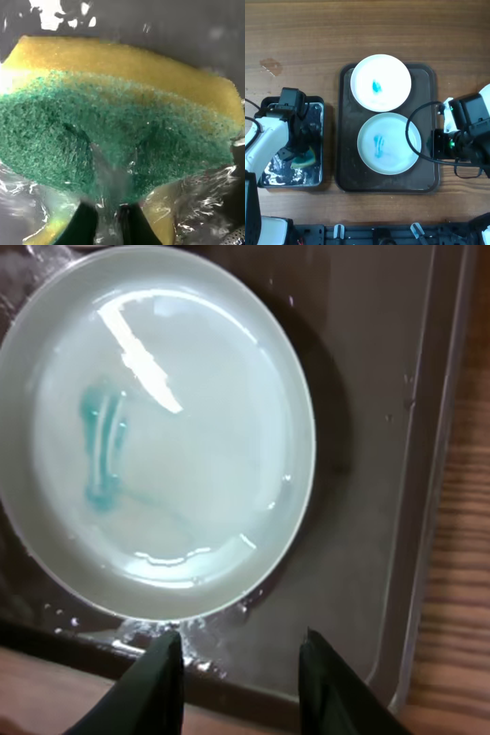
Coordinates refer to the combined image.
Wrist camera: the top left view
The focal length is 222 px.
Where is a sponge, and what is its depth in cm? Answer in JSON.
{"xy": [110, 129], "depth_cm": 7.3}
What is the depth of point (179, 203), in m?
0.105
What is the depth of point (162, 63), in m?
0.073
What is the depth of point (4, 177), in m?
0.102
